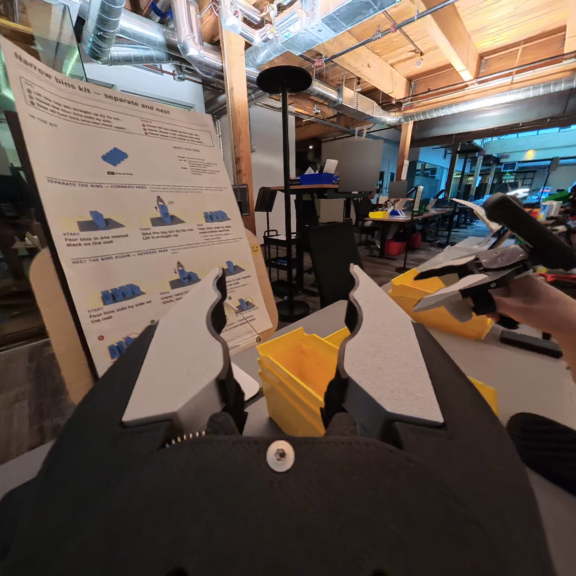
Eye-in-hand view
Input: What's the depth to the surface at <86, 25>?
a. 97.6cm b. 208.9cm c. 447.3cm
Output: b.
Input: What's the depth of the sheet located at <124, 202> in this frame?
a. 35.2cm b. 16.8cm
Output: a.
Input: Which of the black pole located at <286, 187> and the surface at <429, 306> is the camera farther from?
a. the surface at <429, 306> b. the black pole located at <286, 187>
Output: b.
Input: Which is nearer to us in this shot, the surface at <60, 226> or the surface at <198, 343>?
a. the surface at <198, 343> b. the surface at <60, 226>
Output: a.
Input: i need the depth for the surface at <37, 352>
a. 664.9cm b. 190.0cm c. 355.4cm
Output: b.
